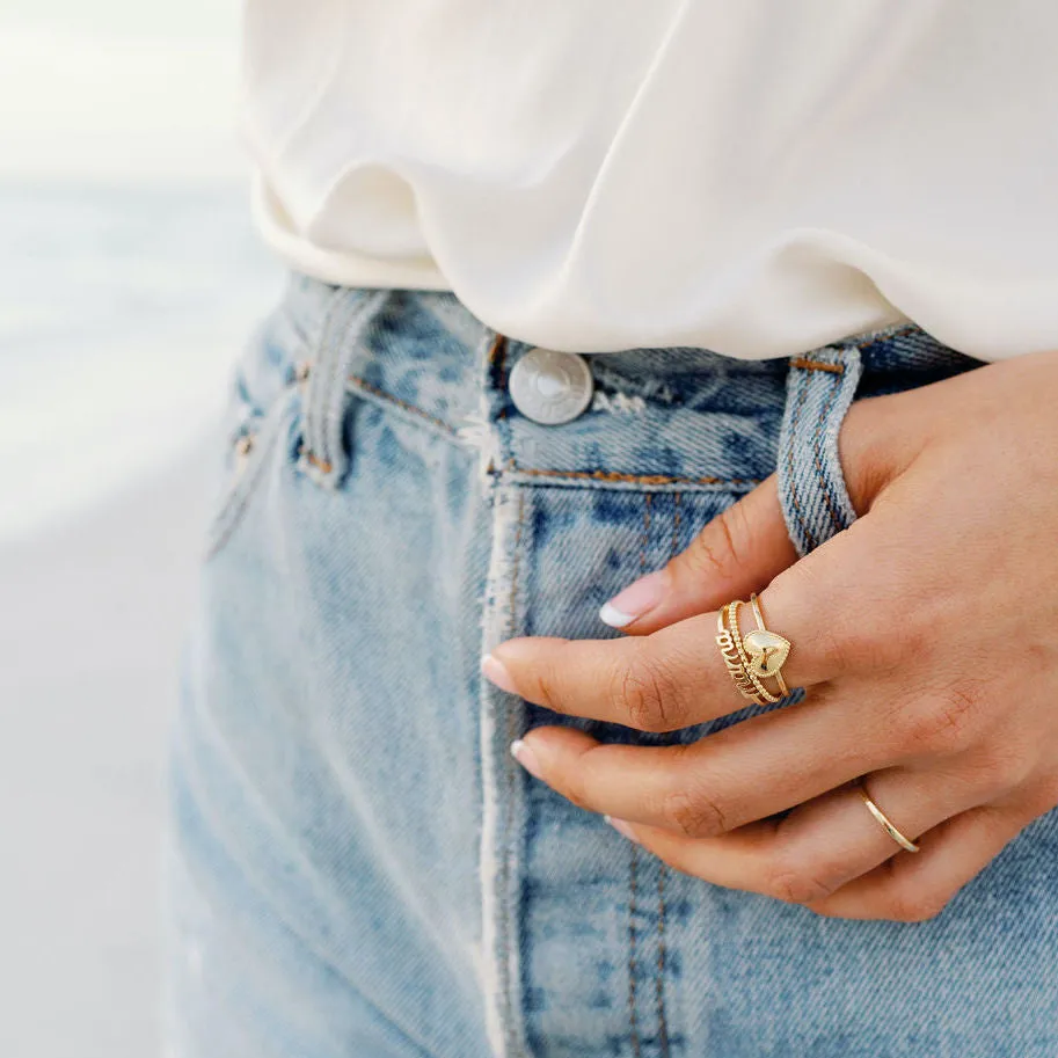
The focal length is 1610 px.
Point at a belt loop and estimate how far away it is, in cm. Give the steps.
Location: (815, 445)
Edges: (805, 554), (824, 349)
Size in the image = √((824 − 805)² + (554 − 349)²) = 206 px
Actual size ≈ 4.3 cm
Depth = focal length × actual size / size in the image = 1610 × 4.3 / 206 = 33.6 cm
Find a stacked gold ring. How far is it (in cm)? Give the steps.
Location: (752, 654)
Edges: (730, 602), (773, 702)
Size in the image = √((773 − 730)² + (702 − 602)²) = 109 px
Actual size ≈ 2.2 cm
Depth = focal length × actual size / size in the image = 1610 × 2.2 / 109 = 32.5 cm
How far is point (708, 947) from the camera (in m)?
0.360
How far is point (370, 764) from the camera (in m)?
0.392
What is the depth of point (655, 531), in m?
0.349
